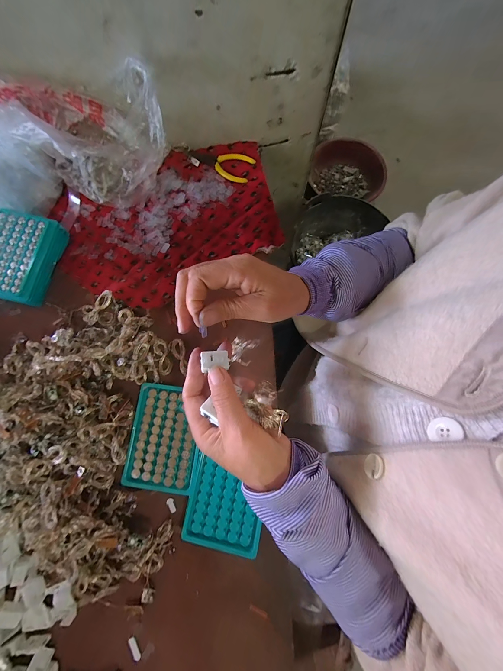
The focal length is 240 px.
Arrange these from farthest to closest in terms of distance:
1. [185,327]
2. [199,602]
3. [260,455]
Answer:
[199,602], [185,327], [260,455]

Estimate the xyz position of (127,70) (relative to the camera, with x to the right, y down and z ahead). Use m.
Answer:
(-0.162, -0.345, 0.318)

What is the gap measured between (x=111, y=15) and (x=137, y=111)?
0.275 feet

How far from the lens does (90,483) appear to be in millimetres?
309

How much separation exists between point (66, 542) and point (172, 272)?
37.4cm

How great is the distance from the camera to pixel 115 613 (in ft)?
0.98

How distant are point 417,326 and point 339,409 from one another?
14.4 cm

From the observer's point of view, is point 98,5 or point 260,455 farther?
point 98,5

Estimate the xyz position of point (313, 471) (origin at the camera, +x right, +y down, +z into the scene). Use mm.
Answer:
(56, 122, 218)

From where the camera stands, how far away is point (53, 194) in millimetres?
405

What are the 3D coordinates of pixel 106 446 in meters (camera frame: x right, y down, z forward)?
(-0.190, 0.146, 0.319)

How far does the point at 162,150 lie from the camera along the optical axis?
0.37 metres

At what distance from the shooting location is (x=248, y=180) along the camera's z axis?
0.41 m

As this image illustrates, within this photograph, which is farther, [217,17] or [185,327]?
[217,17]

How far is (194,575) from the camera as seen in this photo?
1.002 ft

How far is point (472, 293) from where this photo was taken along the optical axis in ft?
0.64

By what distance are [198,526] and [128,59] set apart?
59.8 centimetres

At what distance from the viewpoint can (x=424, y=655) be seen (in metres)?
0.20

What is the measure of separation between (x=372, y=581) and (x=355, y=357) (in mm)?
203

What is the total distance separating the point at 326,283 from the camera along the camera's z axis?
0.27 m

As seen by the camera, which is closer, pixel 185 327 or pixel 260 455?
pixel 260 455

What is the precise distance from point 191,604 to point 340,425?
0.29 m

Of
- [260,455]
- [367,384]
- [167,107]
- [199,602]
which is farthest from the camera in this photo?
[167,107]
